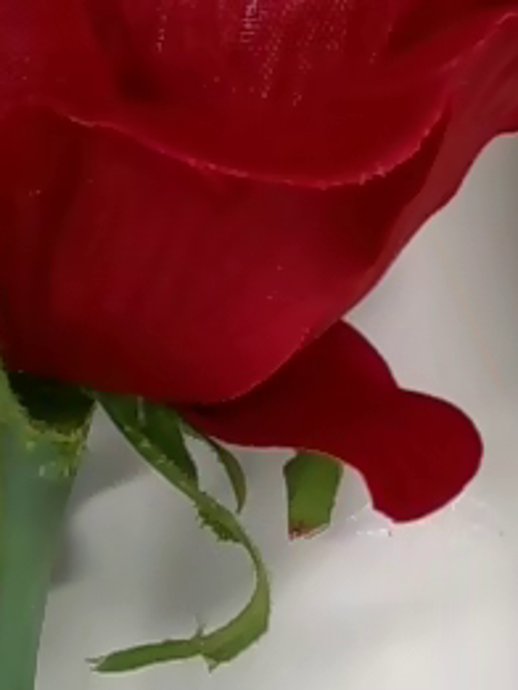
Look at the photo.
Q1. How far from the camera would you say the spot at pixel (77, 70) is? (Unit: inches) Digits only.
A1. 2.7

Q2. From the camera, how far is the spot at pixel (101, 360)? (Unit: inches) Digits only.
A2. 3.3

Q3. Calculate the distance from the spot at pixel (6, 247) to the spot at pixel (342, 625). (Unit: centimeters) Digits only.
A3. 8.2

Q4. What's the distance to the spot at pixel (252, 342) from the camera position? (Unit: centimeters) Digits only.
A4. 8.0

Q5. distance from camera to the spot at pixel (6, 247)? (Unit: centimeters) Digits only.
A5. 7.5

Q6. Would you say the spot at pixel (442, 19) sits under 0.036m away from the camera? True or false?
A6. false

